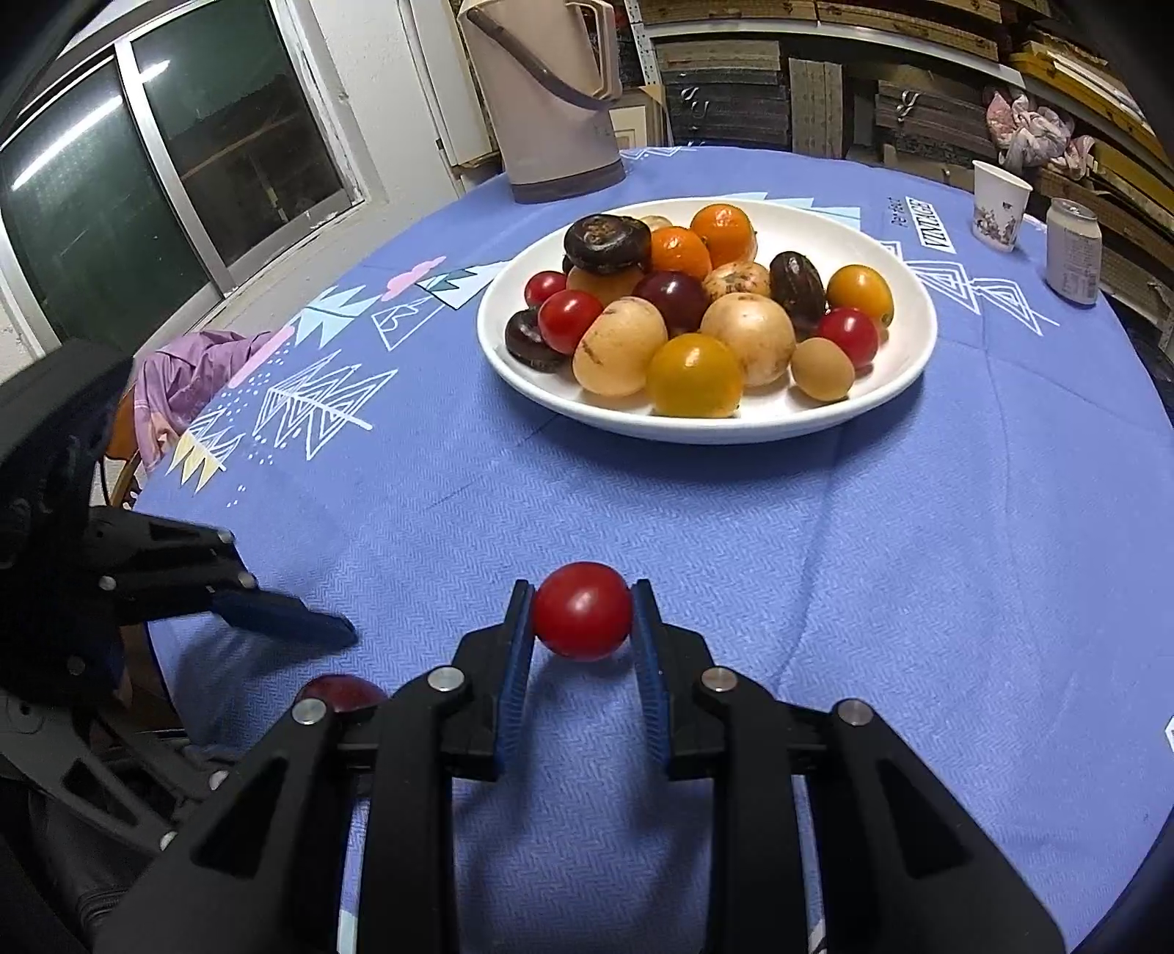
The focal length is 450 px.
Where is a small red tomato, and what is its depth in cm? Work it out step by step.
Pixel: (582, 610)
Opposite edges: (581, 561), (581, 660)
Apparent span = 660 - 561 = 99 px
Real span ~ 2.6 cm
Depth = focal length * real span / apparent span = 450 * 2.6 / 99 = 11.8 cm
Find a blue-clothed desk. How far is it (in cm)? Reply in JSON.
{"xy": [916, 557], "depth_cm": 13.1}
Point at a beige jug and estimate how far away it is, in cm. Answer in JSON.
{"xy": [547, 96], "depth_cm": 37.5}
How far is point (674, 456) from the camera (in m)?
0.188
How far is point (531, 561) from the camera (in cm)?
17.1
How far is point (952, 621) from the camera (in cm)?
11.2
